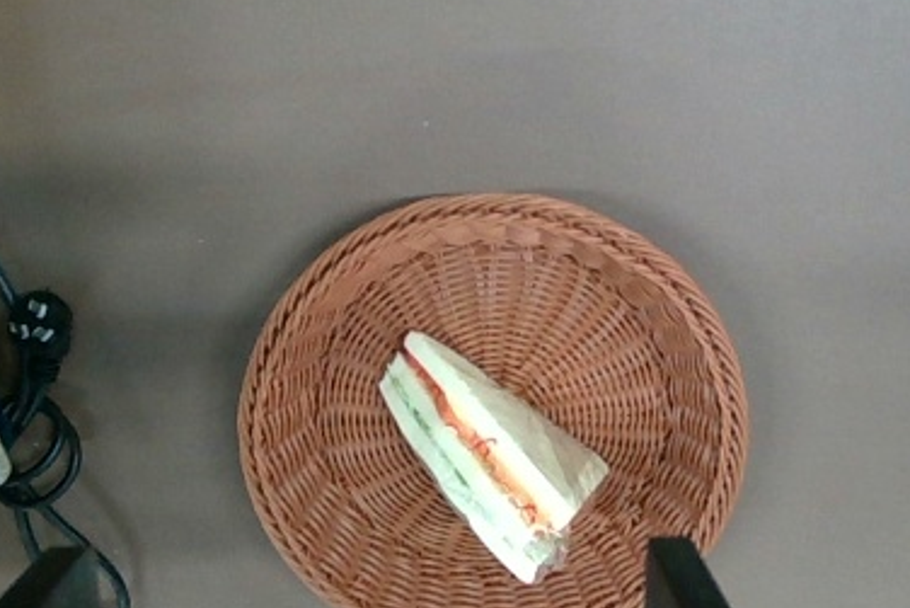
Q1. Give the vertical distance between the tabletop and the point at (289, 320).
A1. About 2.2 inches.

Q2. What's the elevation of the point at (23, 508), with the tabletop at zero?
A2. About 0.8 inches.

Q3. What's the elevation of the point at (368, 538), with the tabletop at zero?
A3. About 0.8 inches.

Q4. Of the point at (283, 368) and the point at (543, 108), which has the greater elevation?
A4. The point at (283, 368).

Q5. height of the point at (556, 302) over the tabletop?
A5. About 0.7 inches.

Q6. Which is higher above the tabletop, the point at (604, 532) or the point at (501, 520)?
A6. The point at (501, 520).

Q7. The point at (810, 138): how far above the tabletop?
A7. About 0.0 inches.

